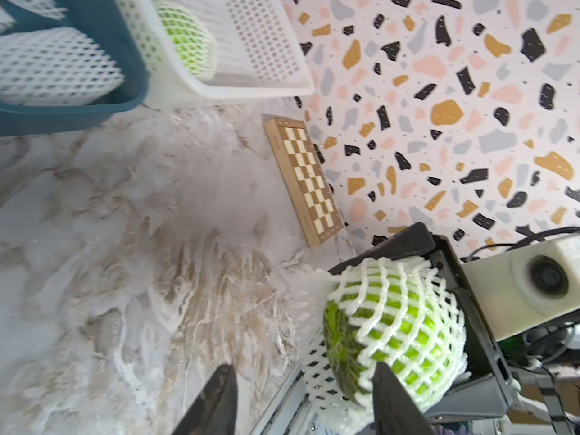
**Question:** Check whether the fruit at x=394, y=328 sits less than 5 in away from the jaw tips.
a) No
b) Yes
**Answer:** b

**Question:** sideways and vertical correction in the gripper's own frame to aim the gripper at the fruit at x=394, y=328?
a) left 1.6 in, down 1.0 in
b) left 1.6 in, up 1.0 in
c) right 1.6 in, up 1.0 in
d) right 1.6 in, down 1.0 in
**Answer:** d

